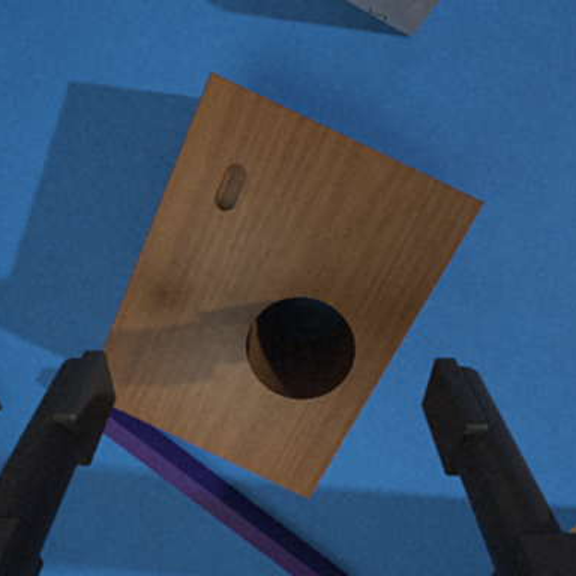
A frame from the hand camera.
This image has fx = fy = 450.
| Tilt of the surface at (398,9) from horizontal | 90 deg |
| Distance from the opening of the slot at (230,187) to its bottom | 0.5 centimetres |
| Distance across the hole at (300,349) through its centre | 3.9 centimetres |
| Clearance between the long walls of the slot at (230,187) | 0.7 centimetres |
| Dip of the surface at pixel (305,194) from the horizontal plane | 0 deg |
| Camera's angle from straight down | 14 deg |
